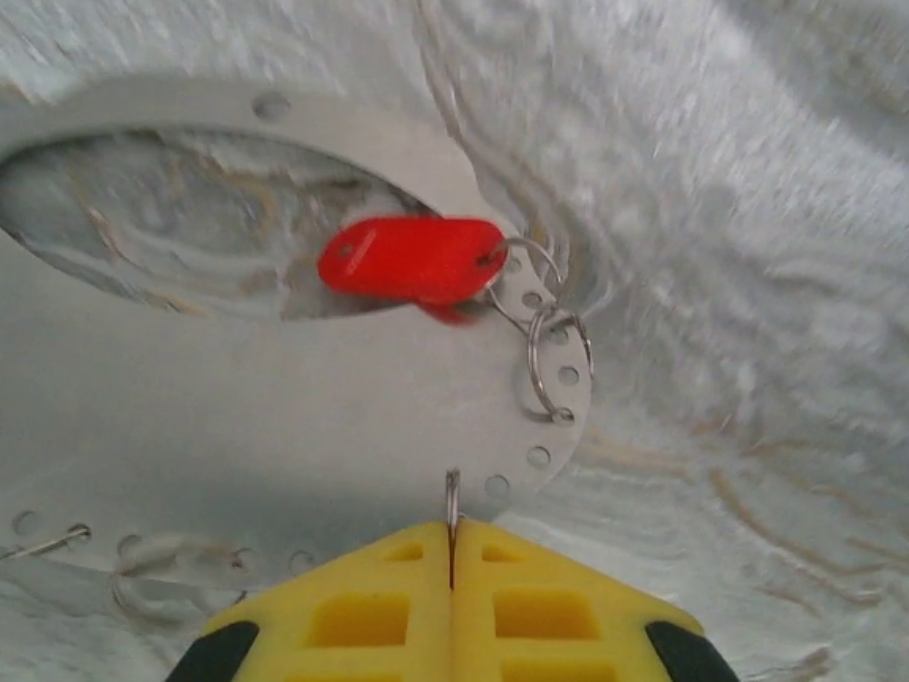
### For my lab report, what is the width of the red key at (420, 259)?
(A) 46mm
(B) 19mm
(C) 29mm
(B)

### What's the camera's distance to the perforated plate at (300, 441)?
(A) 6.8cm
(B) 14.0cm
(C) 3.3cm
(B)

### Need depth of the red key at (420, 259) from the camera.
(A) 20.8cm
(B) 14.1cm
(B)

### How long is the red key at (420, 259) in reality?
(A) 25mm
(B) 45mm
(B)

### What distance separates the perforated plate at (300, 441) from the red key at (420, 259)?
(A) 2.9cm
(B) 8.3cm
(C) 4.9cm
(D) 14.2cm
(C)

